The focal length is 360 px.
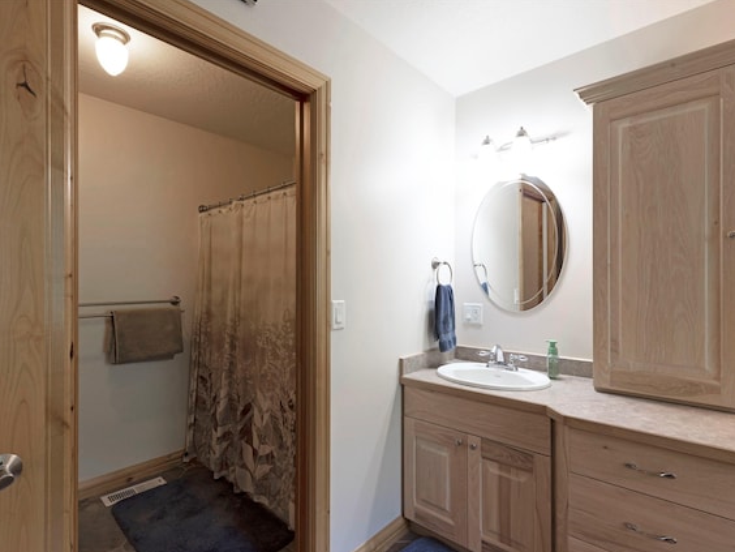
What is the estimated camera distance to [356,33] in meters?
1.64

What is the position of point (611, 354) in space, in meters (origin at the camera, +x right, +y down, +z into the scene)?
(1.05, 0.34, 1.60)

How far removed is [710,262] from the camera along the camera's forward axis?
55.0 inches

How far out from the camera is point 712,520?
44.9 inches

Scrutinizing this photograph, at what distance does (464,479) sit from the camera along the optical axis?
168 cm

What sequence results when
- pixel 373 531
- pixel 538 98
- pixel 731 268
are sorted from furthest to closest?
pixel 538 98 → pixel 373 531 → pixel 731 268

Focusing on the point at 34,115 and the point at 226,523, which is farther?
the point at 226,523

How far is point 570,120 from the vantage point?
76.9 inches

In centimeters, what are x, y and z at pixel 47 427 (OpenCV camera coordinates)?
(-77, 36, 84)

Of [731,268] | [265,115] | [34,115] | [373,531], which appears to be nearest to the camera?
[34,115]

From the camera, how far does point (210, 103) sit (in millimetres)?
2304

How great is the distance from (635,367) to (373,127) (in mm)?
1554

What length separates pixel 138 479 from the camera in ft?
7.69

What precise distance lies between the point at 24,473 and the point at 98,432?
5.86ft

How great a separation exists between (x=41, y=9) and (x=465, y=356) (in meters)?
2.29

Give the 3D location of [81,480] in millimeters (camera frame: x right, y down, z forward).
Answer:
(-1772, 1264, 2177)

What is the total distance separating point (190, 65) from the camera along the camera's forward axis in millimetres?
1894

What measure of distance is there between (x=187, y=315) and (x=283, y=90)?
76.7 inches

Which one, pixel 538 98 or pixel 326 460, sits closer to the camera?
pixel 326 460

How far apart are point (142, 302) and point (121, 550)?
1.41 metres

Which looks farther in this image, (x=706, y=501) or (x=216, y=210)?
(x=216, y=210)

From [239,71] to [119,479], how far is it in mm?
2540

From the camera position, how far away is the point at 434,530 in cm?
179
